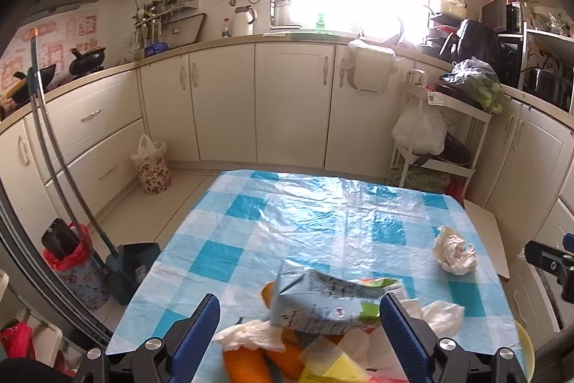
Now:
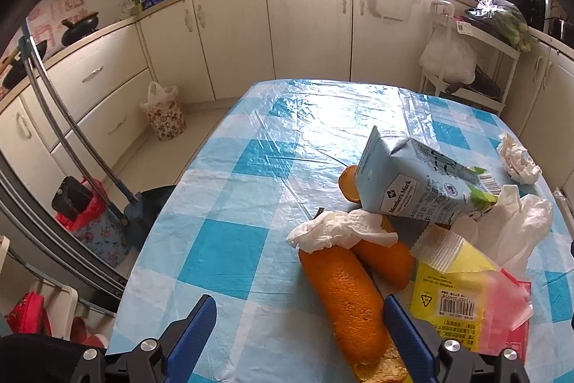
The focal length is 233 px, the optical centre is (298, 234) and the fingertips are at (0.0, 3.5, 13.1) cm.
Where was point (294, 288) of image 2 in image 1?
[220, 369]
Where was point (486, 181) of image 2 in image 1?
[395, 291]
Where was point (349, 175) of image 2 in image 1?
[269, 290]
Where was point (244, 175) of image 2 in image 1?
[197, 275]
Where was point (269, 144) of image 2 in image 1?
[220, 247]
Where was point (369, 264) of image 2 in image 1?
[272, 360]
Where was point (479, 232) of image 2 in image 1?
[370, 342]
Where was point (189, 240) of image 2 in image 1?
[153, 323]
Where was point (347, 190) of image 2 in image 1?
[267, 301]
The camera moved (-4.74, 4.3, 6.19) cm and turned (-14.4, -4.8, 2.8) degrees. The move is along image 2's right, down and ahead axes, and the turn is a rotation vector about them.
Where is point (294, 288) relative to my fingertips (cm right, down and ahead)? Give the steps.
In image 1: (220, 369)
Lens distortion: too large to triangulate
Depth ≈ 14.7 cm
Right of the camera = (x - centre x) · depth / focal length = (294 - 298) · 14.7 / 233 = -0.3 cm
Down from the camera = (y - centre y) · depth / focal length = (288 - 234) · 14.7 / 233 = 3.4 cm
From the fingertips = (right, down, depth) - fingertips = (-0.3, 3.4, 14.7) - (0.0, 3.5, 13.1) = (-0.3, -0.1, 1.6) cm
Would the fingertips close on that exact spot? no
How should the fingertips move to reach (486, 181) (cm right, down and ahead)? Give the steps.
In image 1: (395, 291)
Lens distortion: too large to triangulate
Depth ≈ 14.4 cm
Right of the camera ≈ 15.7 cm
Down from the camera ≈ -4.4 cm
From the fingertips = (right, down, depth) - fingertips = (15.7, -4.4, 14.4) - (0.0, 3.5, 13.1) = (15.7, -7.9, 1.3) cm
Would the fingertips close on that exact spot? no
